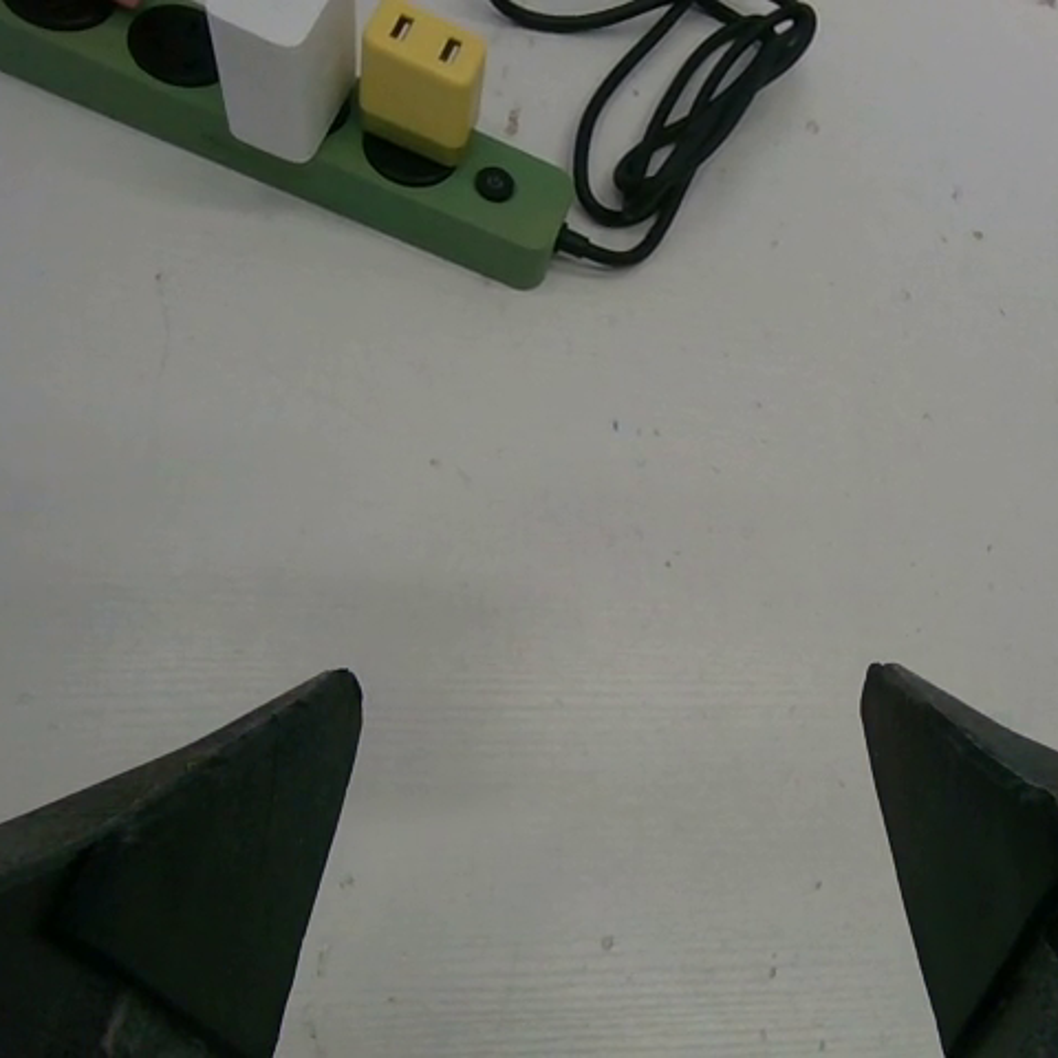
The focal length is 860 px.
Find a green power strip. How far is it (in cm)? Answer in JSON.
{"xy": [448, 208], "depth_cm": 34.0}
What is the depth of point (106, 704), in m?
0.278
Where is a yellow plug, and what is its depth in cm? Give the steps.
Position in the image: (419, 78)
Edges: (362, 59), (478, 105)
Span in the image = √((478 - 362)² + (105 - 59)²) = 125 px
True span ≈ 4.3 cm
Distance from the camera = focal length × true span / span in the image = 860 × 4.3 / 125 = 29.6 cm
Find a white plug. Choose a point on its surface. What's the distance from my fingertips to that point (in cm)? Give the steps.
Where the fingertips would meet: at (612, 678), depth ≈ 14.8 cm
White plug: at (283, 78), depth ≈ 28.9 cm
Ahead = object depth - fingertip depth = 28.9 - 14.8 = 14.1 cm
Right of the fingertips ≈ -12.0 cm
Down from the fingertips ≈ -18.0 cm
Straight-line distance = √(ahead² + right² + down²) = √(14.1² + (-12.0)² + (-18.0)²) = 25.8 cm
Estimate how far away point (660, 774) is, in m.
0.328
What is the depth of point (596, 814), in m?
0.317
